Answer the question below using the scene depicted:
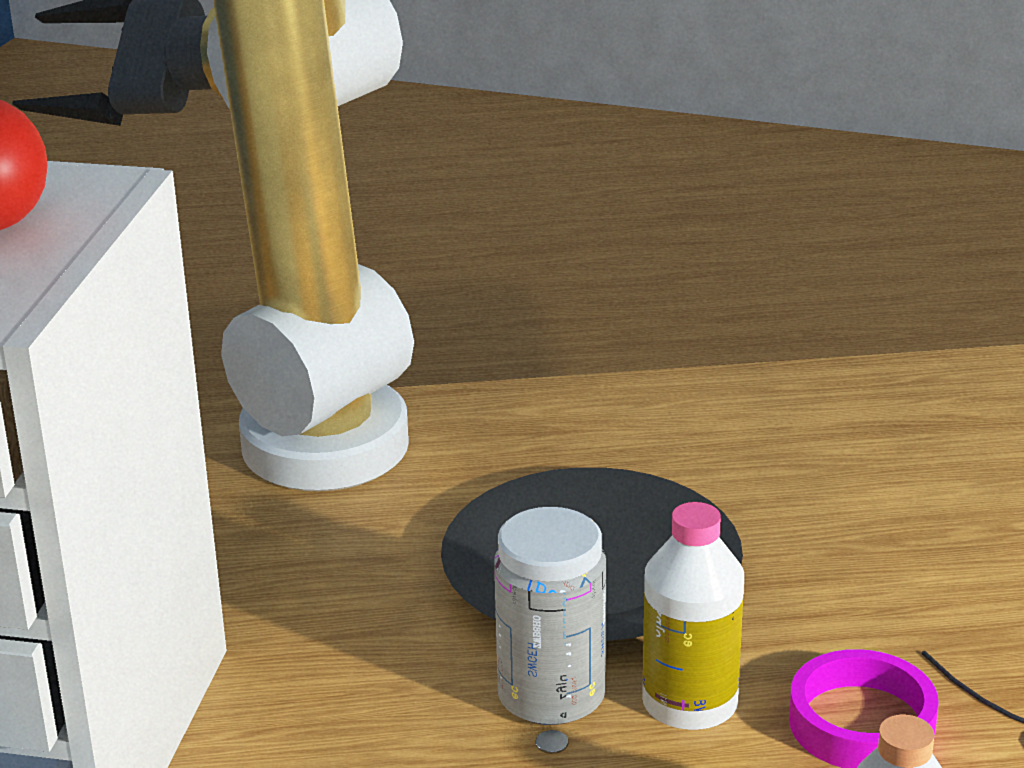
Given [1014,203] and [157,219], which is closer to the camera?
[157,219]

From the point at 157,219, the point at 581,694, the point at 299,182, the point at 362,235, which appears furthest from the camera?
the point at 362,235

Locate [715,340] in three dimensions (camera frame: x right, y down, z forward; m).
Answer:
(0.368, -0.079, 3.637)

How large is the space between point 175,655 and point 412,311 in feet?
8.195

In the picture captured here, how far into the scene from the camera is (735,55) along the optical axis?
175.04 inches

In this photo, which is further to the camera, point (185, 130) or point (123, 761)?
point (185, 130)

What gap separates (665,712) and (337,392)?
377mm

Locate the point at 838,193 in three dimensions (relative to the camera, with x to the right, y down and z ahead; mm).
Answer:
(677, -395, 4168)

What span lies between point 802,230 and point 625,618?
2721 mm

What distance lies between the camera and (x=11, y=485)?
105.6cm

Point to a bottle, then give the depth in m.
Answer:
(692, 623), 1.257 m

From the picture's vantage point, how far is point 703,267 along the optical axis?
3.888 meters

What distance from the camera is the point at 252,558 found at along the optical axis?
1474mm

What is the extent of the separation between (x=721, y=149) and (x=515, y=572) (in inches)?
126.62

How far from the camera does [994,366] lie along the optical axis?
169.7 centimetres

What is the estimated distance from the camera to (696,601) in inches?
49.16

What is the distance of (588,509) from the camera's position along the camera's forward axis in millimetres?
1511

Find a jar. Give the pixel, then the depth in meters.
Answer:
(550, 615), 1.254 meters

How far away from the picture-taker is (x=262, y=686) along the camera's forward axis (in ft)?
4.415
